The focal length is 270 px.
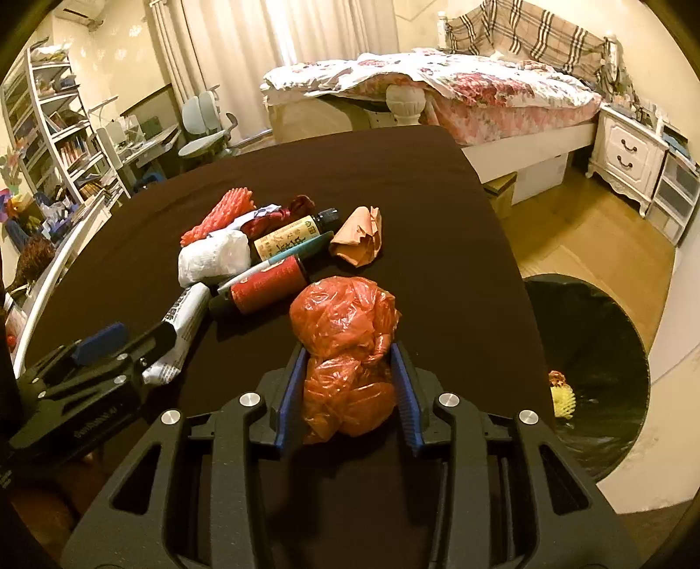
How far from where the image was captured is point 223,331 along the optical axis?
0.560ft

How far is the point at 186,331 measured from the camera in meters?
0.158

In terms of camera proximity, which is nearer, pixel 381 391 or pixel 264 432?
pixel 264 432

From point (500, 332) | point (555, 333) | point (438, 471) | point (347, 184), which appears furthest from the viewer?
point (555, 333)

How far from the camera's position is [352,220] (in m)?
0.197

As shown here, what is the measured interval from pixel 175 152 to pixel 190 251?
9.064 feet

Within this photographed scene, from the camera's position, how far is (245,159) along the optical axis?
1.336ft

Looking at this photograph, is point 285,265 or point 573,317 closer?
point 285,265

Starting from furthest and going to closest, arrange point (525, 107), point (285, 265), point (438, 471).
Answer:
point (525, 107) → point (285, 265) → point (438, 471)

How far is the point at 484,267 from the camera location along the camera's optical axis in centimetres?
16.5

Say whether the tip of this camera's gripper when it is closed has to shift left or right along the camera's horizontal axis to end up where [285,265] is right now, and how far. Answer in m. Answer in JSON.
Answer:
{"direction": "left", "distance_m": 0.043}

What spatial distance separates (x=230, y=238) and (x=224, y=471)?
0.161 metres

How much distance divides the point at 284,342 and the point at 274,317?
21 millimetres

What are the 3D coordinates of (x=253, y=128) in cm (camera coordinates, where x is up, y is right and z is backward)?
(161.1, -101.6, -236.1)

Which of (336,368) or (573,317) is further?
(573,317)

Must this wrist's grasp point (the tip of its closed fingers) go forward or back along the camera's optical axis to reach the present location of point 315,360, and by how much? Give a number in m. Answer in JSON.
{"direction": "back", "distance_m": 0.025}

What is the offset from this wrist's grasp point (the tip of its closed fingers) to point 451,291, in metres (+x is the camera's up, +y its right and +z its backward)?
(0.031, 0.061, -0.029)

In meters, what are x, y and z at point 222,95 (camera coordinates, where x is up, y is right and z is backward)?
(1.825, -1.254, -1.937)

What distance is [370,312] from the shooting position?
0.110 metres

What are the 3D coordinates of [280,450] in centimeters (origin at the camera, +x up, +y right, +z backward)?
(-4.6, -1.9, -6.2)

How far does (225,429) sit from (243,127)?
2979 mm

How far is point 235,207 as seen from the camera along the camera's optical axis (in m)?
0.241

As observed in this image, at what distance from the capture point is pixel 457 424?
2.52 inches

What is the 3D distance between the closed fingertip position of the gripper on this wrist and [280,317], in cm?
6.4

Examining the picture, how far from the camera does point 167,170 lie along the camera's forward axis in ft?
6.864

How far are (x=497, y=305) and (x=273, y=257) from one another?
150 millimetres

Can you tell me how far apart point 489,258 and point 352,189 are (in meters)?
0.151
